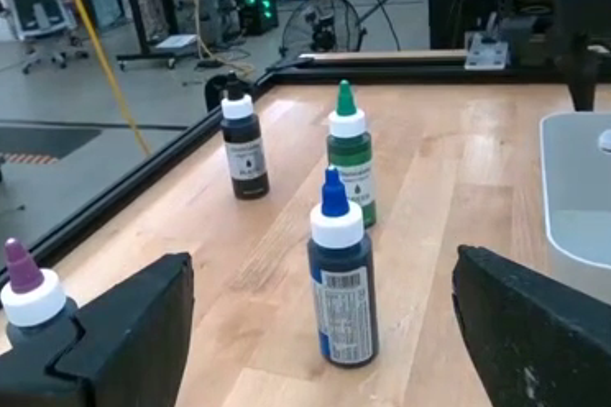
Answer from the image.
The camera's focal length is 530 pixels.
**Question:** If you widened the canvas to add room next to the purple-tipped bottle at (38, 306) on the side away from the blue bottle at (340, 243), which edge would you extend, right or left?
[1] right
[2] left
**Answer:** [2] left

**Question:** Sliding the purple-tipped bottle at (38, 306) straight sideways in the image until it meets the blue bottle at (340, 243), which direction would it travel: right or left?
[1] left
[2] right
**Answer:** [2] right

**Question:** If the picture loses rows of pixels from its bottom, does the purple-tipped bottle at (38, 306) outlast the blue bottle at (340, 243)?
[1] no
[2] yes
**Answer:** [1] no

